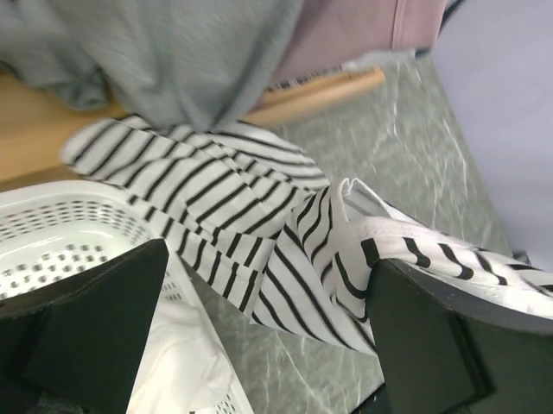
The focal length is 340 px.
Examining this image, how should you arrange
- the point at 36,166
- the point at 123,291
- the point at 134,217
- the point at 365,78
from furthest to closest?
the point at 365,78, the point at 36,166, the point at 134,217, the point at 123,291

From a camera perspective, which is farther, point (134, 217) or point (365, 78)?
point (365, 78)

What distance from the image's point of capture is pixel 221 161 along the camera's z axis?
342 millimetres

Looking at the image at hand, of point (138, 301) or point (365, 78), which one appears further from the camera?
point (365, 78)

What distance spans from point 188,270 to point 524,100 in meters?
0.625

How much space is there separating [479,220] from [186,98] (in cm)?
59.4

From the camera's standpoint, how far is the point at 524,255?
26.83 inches

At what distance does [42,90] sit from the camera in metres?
0.338

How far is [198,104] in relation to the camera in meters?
0.299

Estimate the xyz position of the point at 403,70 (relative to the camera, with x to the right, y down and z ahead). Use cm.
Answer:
(23.3, -25.4, 61.3)

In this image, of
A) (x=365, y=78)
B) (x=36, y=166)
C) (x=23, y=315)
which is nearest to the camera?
(x=23, y=315)

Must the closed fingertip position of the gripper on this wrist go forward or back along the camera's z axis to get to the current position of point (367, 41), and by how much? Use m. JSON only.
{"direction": "forward", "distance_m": 0.054}

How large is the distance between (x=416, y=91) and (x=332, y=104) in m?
0.226

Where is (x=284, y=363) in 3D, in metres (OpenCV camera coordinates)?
(0.012, 0.190, 0.414)

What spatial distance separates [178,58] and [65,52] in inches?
5.46

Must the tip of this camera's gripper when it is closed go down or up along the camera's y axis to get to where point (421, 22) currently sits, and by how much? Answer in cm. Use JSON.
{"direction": "up", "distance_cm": 11.9}

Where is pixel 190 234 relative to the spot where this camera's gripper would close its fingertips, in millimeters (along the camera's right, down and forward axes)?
(-74, 6, 169)

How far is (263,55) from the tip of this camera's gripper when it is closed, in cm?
15.2

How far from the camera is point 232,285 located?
30.9cm

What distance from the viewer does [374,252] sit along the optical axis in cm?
12.8

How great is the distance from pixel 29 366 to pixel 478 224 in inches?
28.14

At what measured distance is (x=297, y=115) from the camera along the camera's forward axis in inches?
17.79

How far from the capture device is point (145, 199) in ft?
1.004

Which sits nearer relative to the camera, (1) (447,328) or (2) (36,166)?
(1) (447,328)

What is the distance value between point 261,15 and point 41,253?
0.952ft

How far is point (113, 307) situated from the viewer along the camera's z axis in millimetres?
102

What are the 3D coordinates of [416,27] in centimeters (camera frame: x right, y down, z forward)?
(7.8, -10.0, 18.4)
